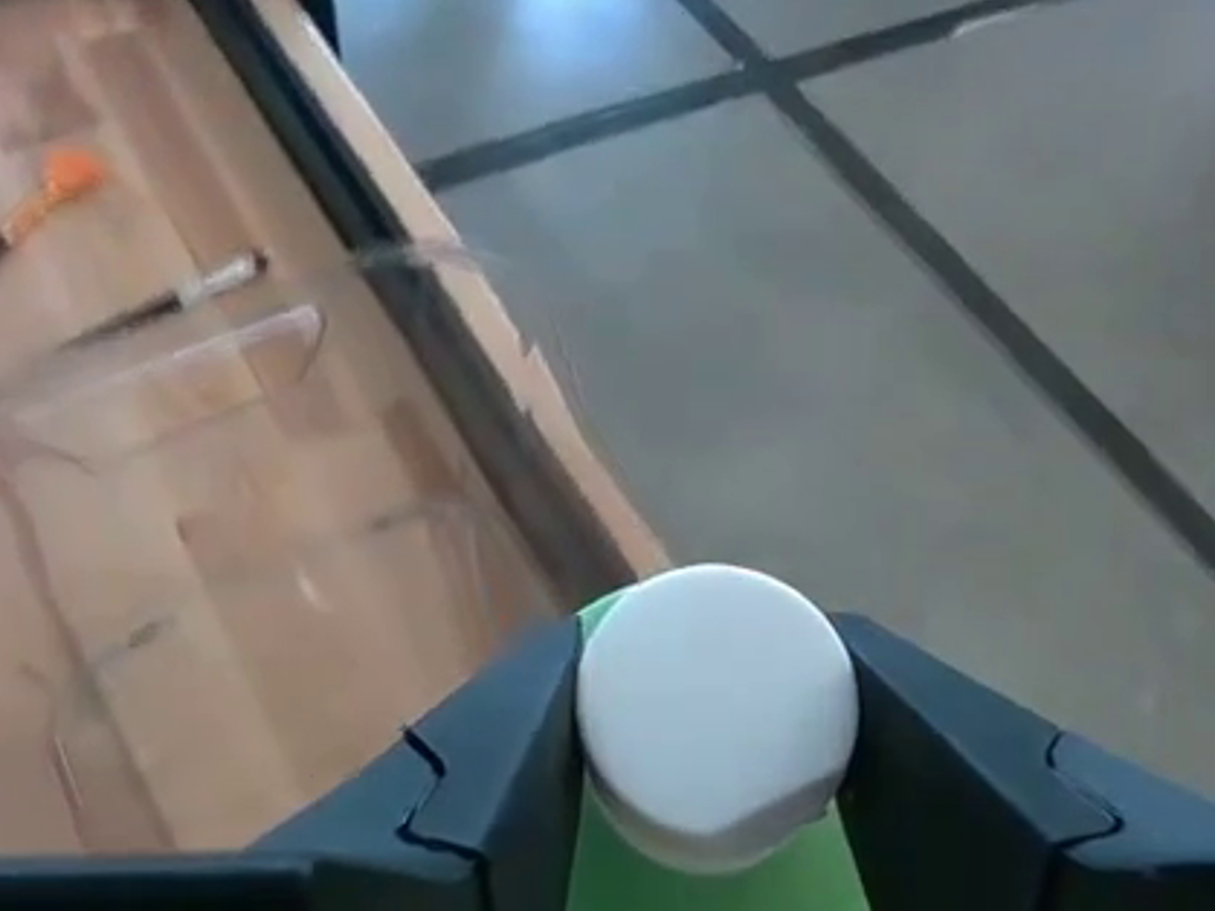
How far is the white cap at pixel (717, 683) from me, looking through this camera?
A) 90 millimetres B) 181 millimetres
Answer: A)
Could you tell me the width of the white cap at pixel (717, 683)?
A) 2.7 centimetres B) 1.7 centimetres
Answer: A)
